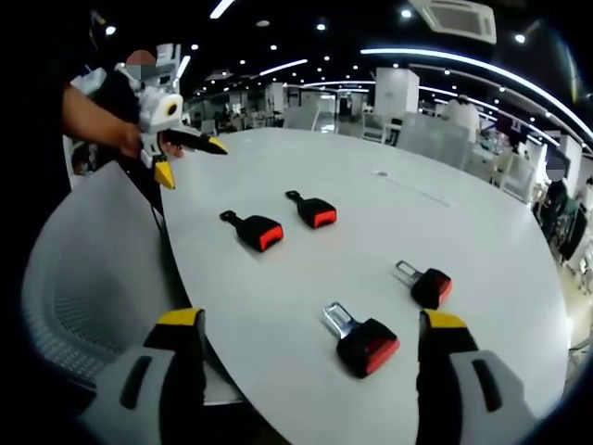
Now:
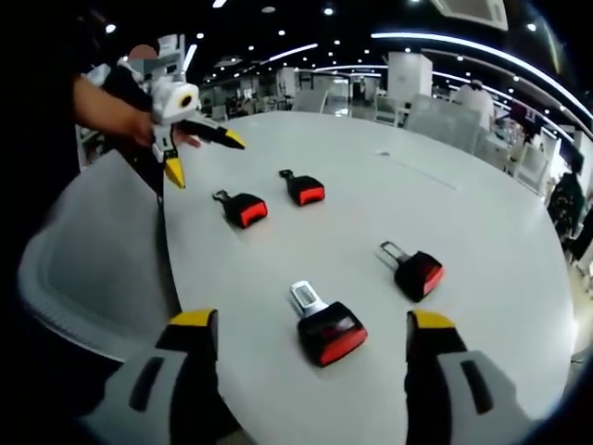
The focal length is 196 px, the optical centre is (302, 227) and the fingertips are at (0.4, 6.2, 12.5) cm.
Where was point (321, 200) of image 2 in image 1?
[333, 223]
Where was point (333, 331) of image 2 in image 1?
[371, 346]
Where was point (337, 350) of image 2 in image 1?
[376, 362]
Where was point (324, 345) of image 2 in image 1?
[367, 358]
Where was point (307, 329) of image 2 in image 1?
[349, 346]
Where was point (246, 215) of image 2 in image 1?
[264, 239]
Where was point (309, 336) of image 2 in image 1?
[352, 352]
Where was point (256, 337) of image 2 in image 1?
[294, 358]
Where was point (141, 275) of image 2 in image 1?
[148, 294]
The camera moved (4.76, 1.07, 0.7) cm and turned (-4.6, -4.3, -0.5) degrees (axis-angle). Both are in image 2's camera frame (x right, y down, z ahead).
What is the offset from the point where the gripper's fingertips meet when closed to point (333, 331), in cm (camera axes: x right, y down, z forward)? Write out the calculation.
In image 1: (371, 346)
Lens distortion: too large to triangulate
Depth by eye ≈ 13.9 cm
Right of the camera ≈ 2.4 cm
Down from the camera ≈ 8.2 cm
Offset = (right, down, depth) − fingertips = (2.4, 8.2, 13.9) − (0.4, 6.2, 12.5) = (2.0, 2.0, 1.4) cm
Between the fingers? no
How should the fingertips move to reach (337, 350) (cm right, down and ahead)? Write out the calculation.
In image 1: (376, 362)
Lens distortion: too large to triangulate
Depth by eye ≈ 13.1 cm
Right of the camera ≈ 2.7 cm
Down from the camera ≈ 9.7 cm
Offset = (right, down, depth) − fingertips = (2.7, 9.7, 13.1) − (0.4, 6.2, 12.5) = (2.3, 3.5, 0.6) cm
Between the fingers? no
